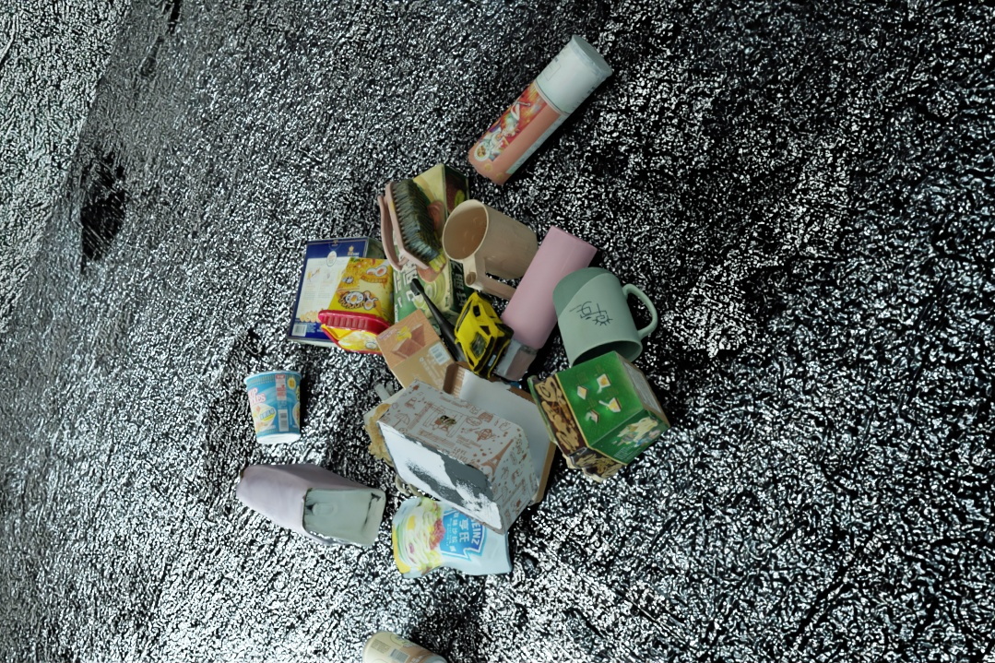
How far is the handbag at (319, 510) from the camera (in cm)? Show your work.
Endpoints: (241, 475), (379, 528)
Physical size ≈ 22.1 cm
Size in the image = √((379 − 241)² + (528 − 475)²) = 148 px
Focal length ≈ 850 px
Depth = focal length × physical size ÷ size in the image = 850 × 22.1 ÷ 148 = 126.9 cm
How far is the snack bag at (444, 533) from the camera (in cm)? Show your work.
Endpoints: (391, 537), (507, 537)
Physical size ≈ 15.3 cm
Size in the image = 507 − 391 = 116 px
Depth = focal length × physical size ÷ size in the image = 850 × 15.3 ÷ 116 = 112.1 cm
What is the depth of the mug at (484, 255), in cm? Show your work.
Endpoints: (443, 227), (526, 270)
Physical size ≈ 12.4 cm
Size in the image = √((526 − 443)² + (270 − 227)²) = 93 px
Depth = focal length × physical size ÷ size in the image = 850 × 12.4 ÷ 93 = 113.3 cm
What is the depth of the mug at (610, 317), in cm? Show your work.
Endpoints: (556, 316), (658, 316)
Physical size ≈ 11.8 cm
Size in the image = 658 − 556 = 102 px
Depth = focal length × physical size ÷ size in the image = 850 × 11.8 ÷ 102 = 98.3 cm
